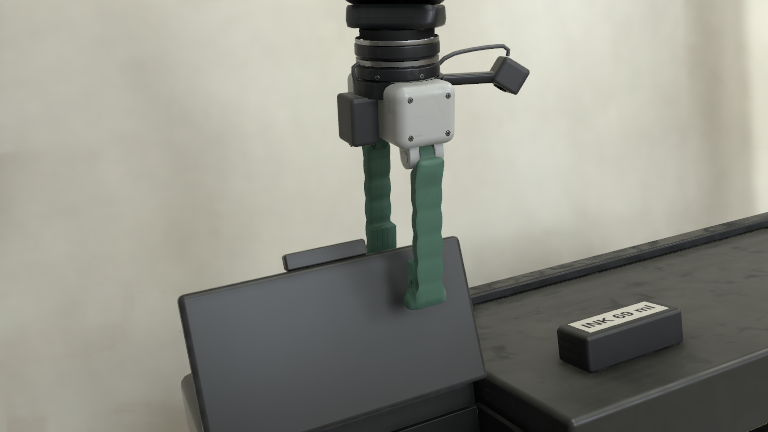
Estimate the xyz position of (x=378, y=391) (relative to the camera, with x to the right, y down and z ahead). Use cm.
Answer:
(-0.4, 14.3, 53.9)

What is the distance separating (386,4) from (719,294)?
499mm

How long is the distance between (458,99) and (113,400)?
85.6 cm

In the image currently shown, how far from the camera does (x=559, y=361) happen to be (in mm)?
597

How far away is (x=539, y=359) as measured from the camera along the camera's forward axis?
608 mm

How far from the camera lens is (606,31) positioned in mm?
1483

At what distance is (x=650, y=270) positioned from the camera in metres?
0.847

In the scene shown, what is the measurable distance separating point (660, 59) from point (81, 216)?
4.230 feet

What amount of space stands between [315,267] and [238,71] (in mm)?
737

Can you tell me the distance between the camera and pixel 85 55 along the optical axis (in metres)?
1.077

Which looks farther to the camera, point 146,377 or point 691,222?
point 691,222

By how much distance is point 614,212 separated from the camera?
1534mm

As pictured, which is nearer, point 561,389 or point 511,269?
point 561,389

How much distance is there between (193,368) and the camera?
19.31 inches

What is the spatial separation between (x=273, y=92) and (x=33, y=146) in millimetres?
403

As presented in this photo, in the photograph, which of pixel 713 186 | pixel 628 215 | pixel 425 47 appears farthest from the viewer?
pixel 713 186

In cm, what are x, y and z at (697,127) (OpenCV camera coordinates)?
(76.5, -21.6, 161.4)

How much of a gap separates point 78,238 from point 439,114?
2.742 feet

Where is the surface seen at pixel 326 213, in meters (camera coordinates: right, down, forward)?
(-0.109, -0.005, 1.260)

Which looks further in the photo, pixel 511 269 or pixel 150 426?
pixel 511 269

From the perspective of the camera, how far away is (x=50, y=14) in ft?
3.452

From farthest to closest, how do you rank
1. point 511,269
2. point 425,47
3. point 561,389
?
point 511,269, point 561,389, point 425,47

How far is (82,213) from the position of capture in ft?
3.588
